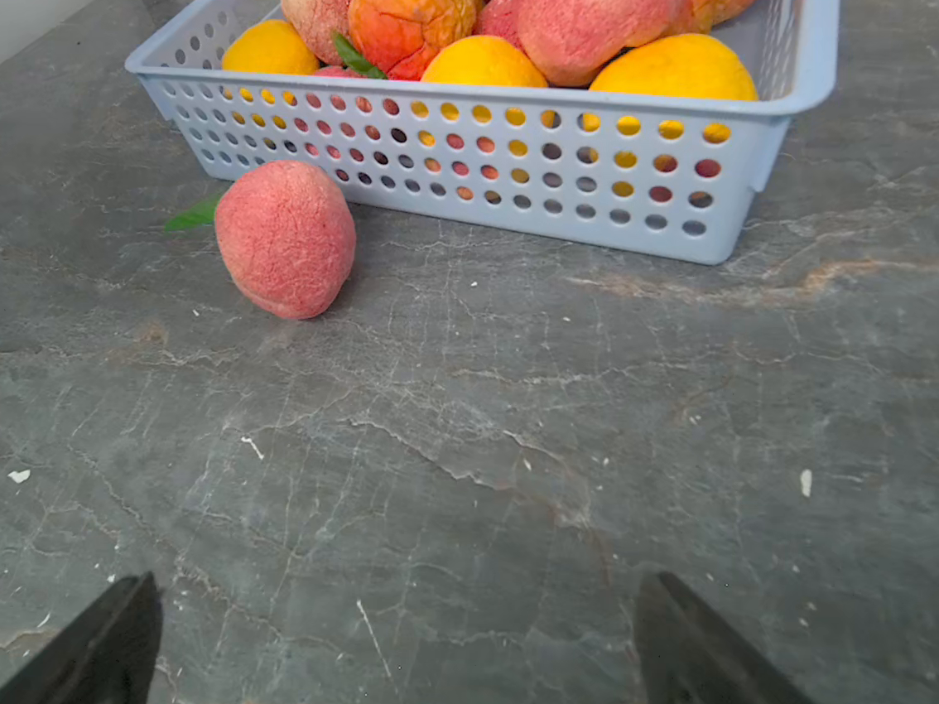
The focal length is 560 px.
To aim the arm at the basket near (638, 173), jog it nine centimetres right and two centimetres up.
